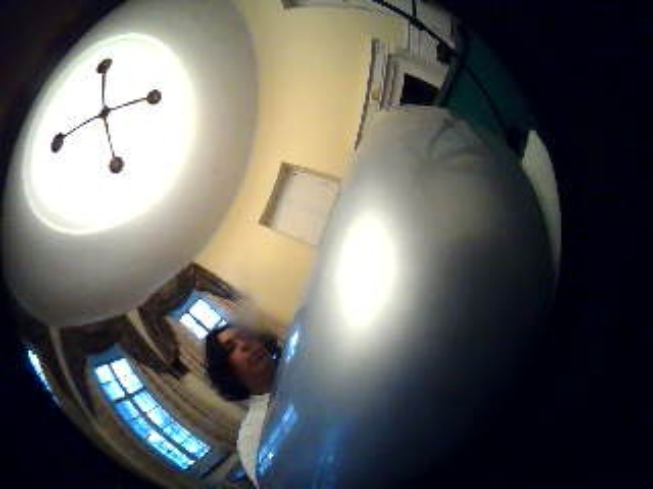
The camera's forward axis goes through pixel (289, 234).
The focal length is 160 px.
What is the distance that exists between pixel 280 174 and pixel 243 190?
0.95 meters

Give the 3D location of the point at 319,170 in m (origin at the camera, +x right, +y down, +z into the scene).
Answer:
(0.598, -1.273, 2.990)

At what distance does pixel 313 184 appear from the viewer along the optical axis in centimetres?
341.1

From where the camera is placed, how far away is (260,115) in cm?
299.5

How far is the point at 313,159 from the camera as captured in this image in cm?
298.4

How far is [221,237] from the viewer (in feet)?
11.23

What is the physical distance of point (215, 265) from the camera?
10.262ft

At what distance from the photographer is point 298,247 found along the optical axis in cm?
304.0

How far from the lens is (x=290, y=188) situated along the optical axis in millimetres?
3524

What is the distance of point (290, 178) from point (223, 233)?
2009 millimetres

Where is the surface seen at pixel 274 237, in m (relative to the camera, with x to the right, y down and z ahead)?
(-0.300, 0.074, 3.192)

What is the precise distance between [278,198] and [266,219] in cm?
54.8

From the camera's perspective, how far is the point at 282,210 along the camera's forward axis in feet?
11.50

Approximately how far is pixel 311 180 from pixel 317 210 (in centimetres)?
73.4

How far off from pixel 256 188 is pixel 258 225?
0.86 metres

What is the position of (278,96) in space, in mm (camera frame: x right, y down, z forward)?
(-229, -2909, 2650)

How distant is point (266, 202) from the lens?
132.94 inches
